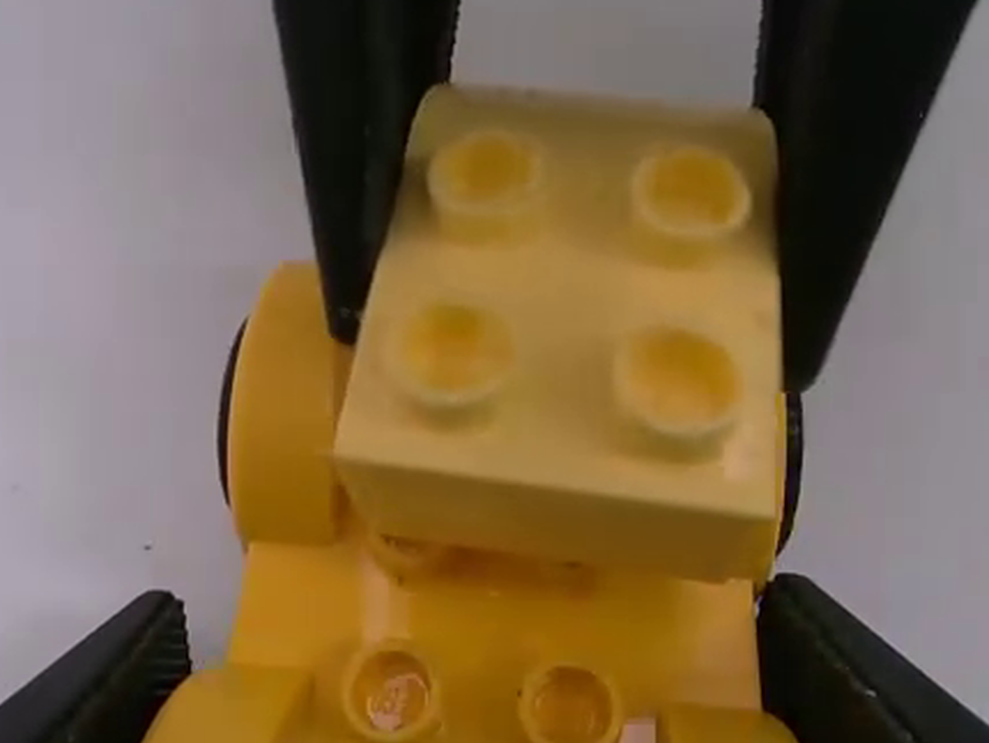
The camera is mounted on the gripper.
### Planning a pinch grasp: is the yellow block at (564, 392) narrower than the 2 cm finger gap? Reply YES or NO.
NO

